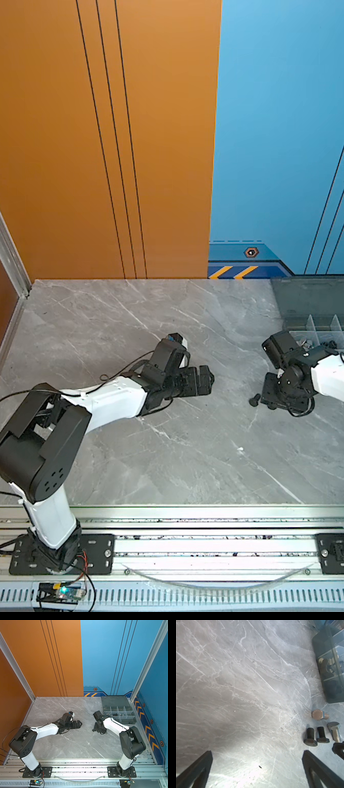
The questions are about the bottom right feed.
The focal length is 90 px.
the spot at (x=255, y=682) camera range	17 centimetres.
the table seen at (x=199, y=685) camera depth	13 centimetres.
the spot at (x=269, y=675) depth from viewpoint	19 centimetres.
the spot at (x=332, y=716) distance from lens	29 centimetres.
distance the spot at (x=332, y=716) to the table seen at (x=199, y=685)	34 centimetres.
